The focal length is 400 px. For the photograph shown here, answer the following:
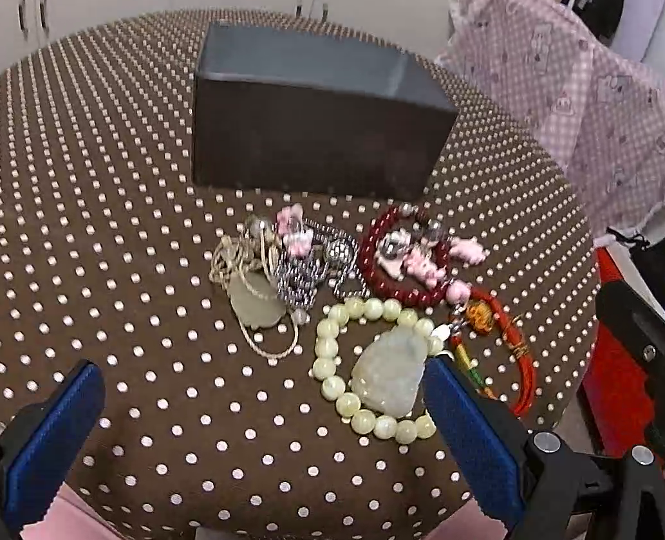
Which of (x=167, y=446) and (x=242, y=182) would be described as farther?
(x=242, y=182)

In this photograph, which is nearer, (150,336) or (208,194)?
(150,336)

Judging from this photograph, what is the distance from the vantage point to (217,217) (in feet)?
0.643

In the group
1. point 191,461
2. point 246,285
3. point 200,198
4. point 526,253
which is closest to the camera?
point 191,461

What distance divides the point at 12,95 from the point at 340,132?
0.272 m

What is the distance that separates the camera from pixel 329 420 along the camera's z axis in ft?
0.479

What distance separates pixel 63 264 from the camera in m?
0.151

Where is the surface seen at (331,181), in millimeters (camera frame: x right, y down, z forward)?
(0, -50, 223)

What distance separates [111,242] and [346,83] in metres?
0.139

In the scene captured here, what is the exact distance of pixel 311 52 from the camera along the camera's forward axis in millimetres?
205

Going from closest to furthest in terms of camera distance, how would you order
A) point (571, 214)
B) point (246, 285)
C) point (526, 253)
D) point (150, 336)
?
point (150, 336)
point (246, 285)
point (526, 253)
point (571, 214)

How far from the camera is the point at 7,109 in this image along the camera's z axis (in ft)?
0.690

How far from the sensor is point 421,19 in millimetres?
939

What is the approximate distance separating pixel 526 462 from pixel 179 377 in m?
0.121

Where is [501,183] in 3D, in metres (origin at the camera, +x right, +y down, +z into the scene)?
(0.140, -0.068, 0.299)

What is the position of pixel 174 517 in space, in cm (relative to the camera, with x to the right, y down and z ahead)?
(-4.8, 8.4, 10.7)

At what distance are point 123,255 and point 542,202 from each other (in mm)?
312

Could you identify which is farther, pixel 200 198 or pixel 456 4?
pixel 456 4

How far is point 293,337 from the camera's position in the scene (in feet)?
0.542

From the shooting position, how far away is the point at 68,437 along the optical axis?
75 millimetres

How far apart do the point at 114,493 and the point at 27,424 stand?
58 millimetres

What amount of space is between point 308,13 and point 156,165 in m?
0.905

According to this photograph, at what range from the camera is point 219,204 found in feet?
0.665
